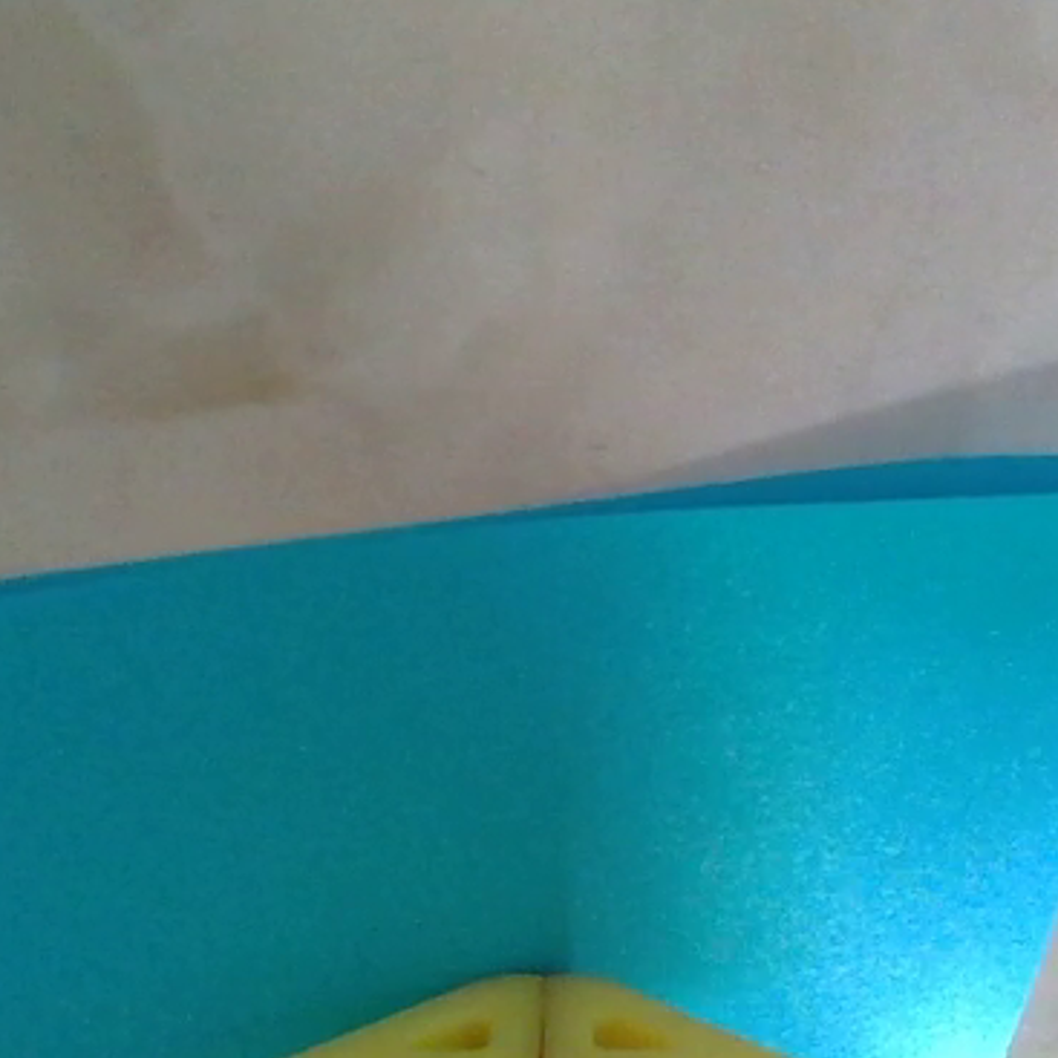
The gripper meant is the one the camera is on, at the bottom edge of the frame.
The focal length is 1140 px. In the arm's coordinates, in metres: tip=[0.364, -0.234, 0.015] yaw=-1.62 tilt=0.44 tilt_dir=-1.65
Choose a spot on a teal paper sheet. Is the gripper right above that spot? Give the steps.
Teal paper sheet: at (745, 750)
Going straight down, the gripper lands at: (538, 1027)
Offset right in the picture: about 0.016 m
Offset up in the picture: about 0.025 m
Picture right, in the arm's axes = (cos(yaw), sin(yaw)) = (cos(-1.62), sin(-1.62)) = (-0.049, -0.999)
Picture up, in the arm's axes = (-sin(yaw), cos(yaw)) = (0.999, -0.049)
Move = offset right * picture right + offset up * picture up = 0.016 * (-0.049, -0.999) + 0.025 * (0.999, -0.049) = (0.024, -0.017) m
New position = tip + move = (0.364, -0.234) + (0.024, -0.017) = (0.388, -0.251) m
Length of the move = sqrt(0.024^2 + (-0.017)^2) = 0.029 m
Lined up (within 0.02 m)? 0.029 >= 0.02, so no
